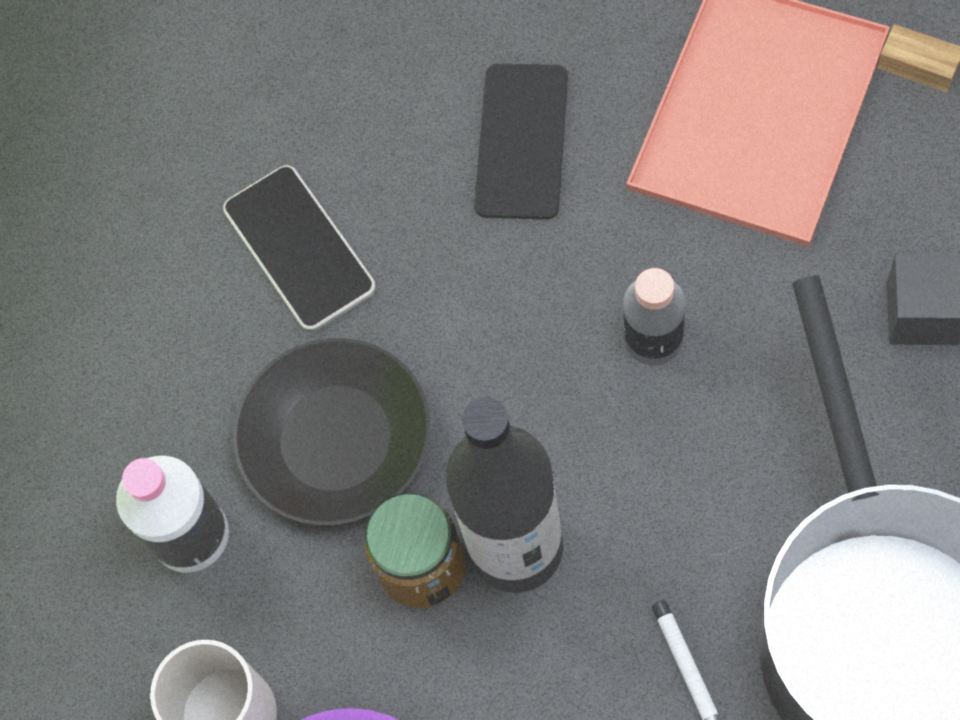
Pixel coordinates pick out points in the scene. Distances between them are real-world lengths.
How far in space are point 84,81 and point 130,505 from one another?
0.48 meters

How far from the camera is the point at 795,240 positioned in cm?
149.1

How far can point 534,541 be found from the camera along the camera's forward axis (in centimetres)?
128.9

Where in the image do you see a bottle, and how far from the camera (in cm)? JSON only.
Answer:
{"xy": [504, 500], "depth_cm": 121.1}

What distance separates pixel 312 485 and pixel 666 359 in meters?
0.31

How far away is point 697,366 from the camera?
146.0cm

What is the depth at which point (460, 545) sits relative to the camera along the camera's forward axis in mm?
1373

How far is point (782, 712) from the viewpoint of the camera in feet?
4.33

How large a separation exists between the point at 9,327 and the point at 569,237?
19.56 inches

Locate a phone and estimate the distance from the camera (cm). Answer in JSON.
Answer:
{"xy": [299, 248], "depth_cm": 152.6}

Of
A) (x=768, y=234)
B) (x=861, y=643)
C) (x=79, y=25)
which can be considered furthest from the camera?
(x=79, y=25)

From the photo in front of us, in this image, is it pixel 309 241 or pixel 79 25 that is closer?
pixel 309 241

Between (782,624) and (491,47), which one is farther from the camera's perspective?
(491,47)

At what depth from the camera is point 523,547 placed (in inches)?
50.70

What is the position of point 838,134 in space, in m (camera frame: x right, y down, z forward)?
(0.314, -0.197, 1.528)

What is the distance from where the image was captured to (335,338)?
1473 mm

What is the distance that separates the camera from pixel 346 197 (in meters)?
1.55

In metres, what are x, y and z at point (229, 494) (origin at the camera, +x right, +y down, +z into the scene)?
(-0.209, 0.112, 1.454)

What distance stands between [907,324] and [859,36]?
0.30 m
